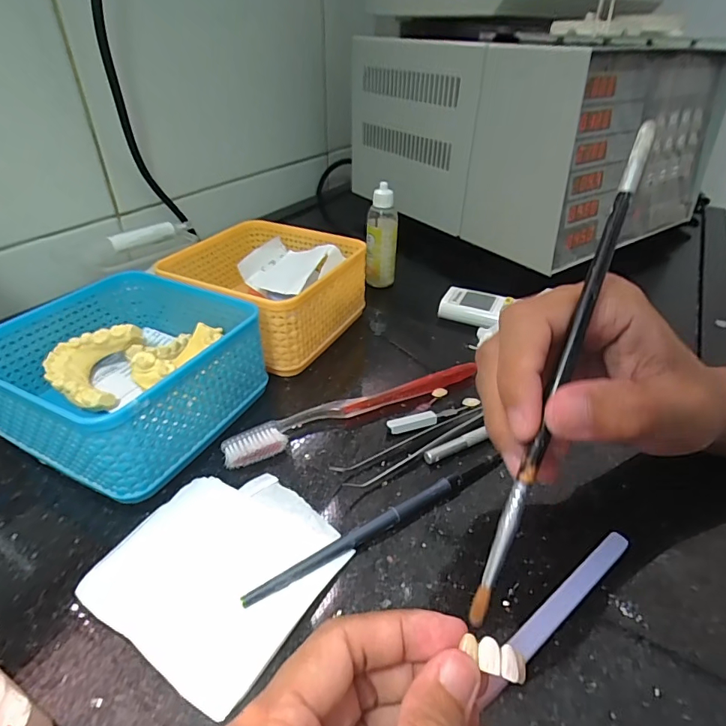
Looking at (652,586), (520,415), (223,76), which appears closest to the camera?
(520,415)

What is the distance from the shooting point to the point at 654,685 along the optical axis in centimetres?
18.1

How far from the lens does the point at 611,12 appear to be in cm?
45.2

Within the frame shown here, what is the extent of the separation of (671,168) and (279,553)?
2.074 ft

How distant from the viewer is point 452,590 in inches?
8.32

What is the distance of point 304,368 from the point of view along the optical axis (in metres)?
0.343

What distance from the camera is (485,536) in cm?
23.4

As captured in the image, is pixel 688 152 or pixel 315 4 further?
pixel 315 4

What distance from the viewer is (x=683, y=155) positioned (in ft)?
1.840

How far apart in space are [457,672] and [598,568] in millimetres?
113

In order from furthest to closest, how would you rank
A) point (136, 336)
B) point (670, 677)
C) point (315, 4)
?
point (315, 4) → point (136, 336) → point (670, 677)

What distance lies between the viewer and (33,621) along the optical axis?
19.7cm

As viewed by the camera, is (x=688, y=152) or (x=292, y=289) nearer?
(x=292, y=289)

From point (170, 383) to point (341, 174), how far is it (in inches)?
25.55

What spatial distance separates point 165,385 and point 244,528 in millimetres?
84

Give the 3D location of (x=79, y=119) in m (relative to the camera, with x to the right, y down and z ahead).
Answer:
(-0.298, -0.255, 0.475)

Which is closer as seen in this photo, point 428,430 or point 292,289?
point 428,430

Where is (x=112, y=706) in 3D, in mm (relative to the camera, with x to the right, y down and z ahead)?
(-96, 131, 173)

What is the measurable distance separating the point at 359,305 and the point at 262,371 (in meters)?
0.130

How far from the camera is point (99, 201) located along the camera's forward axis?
535 mm

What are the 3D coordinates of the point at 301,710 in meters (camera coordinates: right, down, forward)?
(-0.017, 0.097, 0.126)

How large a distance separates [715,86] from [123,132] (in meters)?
0.676

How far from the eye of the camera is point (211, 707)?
6.73 inches
